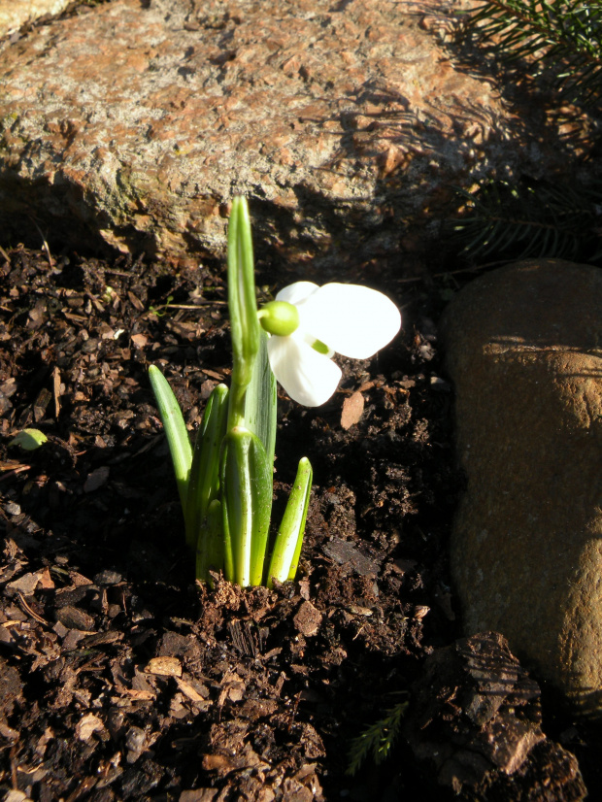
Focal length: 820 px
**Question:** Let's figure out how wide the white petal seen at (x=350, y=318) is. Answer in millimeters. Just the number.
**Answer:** 15

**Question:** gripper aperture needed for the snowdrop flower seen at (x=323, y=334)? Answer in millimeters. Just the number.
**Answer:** 28

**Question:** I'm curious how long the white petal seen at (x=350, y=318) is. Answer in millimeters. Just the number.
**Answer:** 21

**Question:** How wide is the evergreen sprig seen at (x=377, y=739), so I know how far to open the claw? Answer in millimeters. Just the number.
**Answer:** 7

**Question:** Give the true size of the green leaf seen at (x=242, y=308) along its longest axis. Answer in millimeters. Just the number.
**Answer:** 44

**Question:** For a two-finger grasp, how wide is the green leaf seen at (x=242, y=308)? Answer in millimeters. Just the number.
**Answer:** 5

